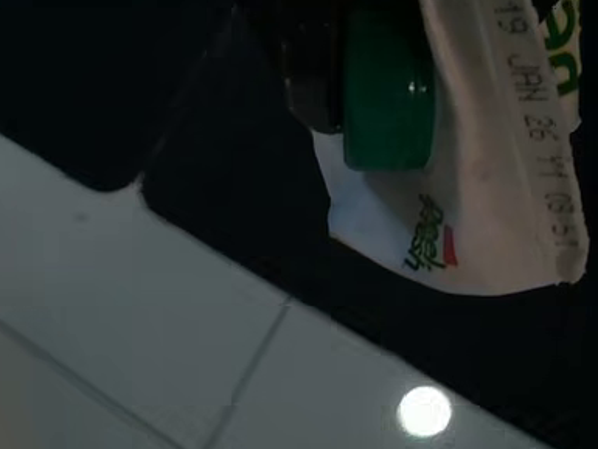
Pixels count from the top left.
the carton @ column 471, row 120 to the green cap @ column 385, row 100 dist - 1 cm
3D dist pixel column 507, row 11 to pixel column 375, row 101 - 2 cm
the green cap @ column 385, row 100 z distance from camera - 8 cm
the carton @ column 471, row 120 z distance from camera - 7 cm
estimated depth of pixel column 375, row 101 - 8 cm
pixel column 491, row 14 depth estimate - 7 cm
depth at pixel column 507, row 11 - 6 cm
